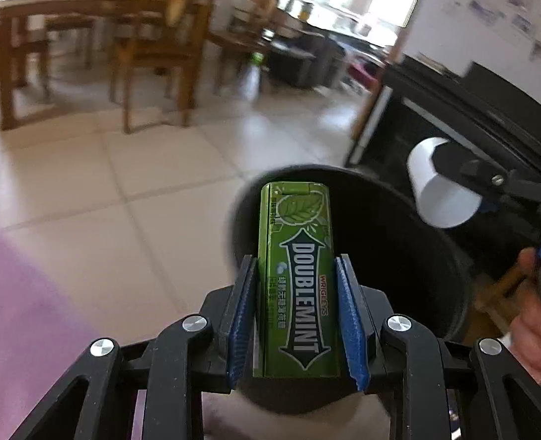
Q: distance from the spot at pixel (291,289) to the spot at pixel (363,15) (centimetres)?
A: 479.6 centimetres
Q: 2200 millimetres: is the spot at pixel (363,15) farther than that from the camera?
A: Yes
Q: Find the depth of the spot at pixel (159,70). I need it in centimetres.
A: 228.0 centimetres
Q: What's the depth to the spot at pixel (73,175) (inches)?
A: 48.0 inches
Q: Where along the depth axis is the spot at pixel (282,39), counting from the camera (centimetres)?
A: 241.7 centimetres
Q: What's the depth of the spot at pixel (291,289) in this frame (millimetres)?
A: 115 millimetres
